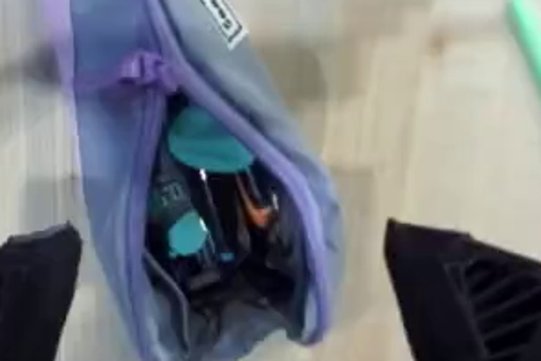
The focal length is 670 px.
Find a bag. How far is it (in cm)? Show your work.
Location: (209, 185)
Edge pixels: (80, 157), (277, 96)
Span in the image = √((277 - 80)² + (157 - 96)²) = 206 px
True span ≈ 9.1 cm
Distance = focal length · true span / span in the image = 670 · 9.1 / 206 = 29.6 cm
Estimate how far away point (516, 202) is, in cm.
38.1
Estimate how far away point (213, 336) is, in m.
0.33
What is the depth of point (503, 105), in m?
0.36
